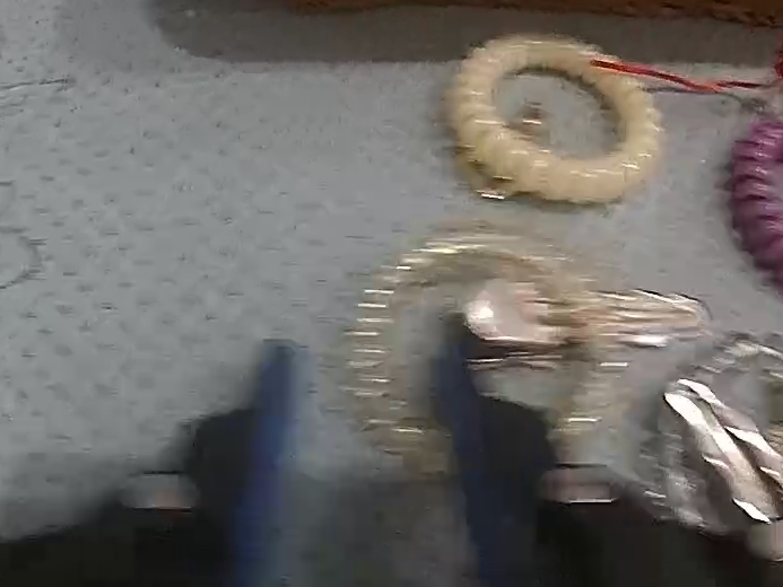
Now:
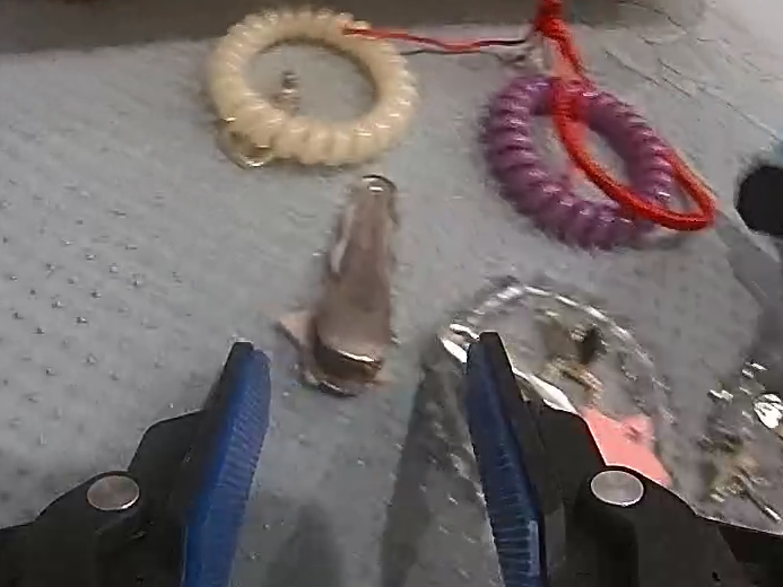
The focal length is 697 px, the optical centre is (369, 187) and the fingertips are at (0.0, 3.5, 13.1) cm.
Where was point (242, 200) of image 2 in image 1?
[480, 232]
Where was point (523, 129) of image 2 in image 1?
[766, 178]
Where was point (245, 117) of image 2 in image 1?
[487, 146]
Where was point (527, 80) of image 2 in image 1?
[770, 127]
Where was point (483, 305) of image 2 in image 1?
[714, 362]
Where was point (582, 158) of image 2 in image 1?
out of view
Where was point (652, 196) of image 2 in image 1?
out of view
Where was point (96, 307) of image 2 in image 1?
[319, 332]
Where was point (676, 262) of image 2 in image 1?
out of view
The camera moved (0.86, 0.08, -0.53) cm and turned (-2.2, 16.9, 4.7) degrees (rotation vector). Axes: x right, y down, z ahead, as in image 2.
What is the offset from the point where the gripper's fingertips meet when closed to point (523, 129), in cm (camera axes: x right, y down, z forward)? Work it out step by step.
Match in image 1: (766, 178)
Lens distortion: too large to triangulate
Depth by eye ≈ 17.6 cm
Right of the camera = (x - centre x) * depth / focal length = (523 - 369) * 17.6 / 697 = 3.9 cm
Down from the camera = (y - centre y) * depth / focal length = (129 - 187) * 17.6 / 697 = -1.5 cm
Offset = (right, down, depth) - fingertips = (3.9, -1.5, 17.6) - (0.0, 3.5, 13.1) = (3.9, -5.0, 4.5) cm
Would closing now pinch that exact spot? no
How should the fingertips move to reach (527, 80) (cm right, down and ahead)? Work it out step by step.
Match in image 1: (770, 127)
Lens distortion: too large to triangulate
Depth by eye ≈ 18.9 cm
Right of the camera ≈ 4.4 cm
Down from the camera ≈ -3.0 cm
Offset = (right, down, depth) - fingertips = (4.4, -3.0, 18.9) - (0.0, 3.5, 13.1) = (4.4, -6.5, 5.8) cm
Would closing now pinch that exact spot? no
